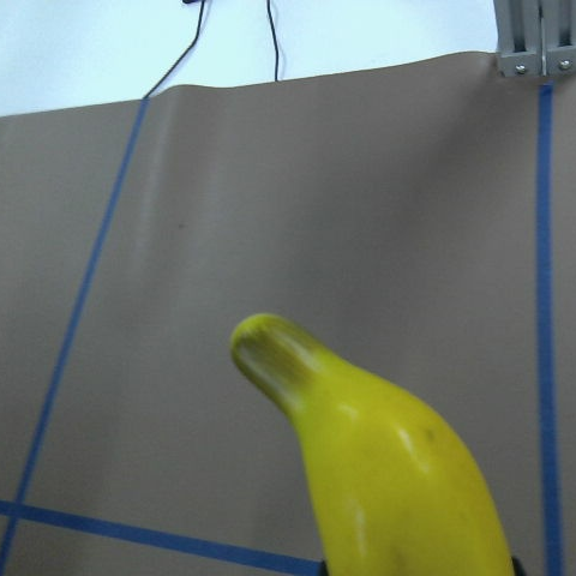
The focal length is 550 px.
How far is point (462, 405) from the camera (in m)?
0.356
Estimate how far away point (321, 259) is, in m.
0.432
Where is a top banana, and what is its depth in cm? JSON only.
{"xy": [399, 491], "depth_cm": 11.0}
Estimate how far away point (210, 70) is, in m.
0.731
